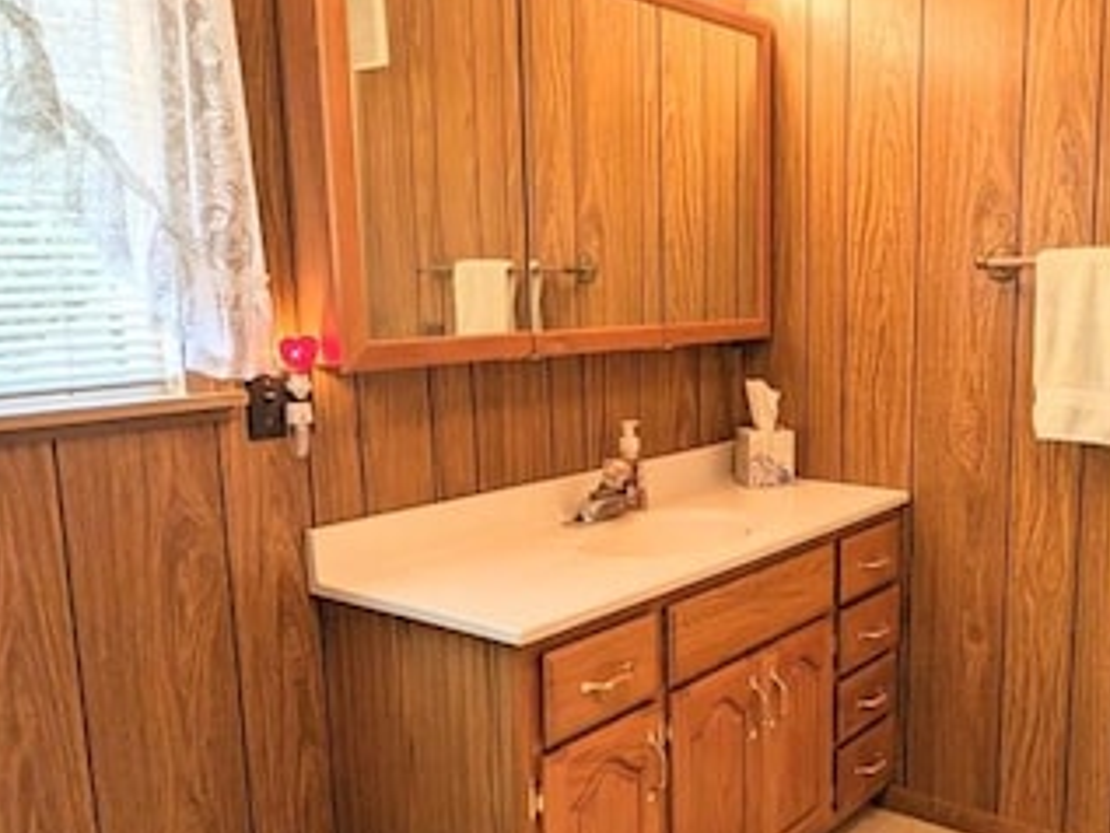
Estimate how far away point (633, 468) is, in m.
2.451
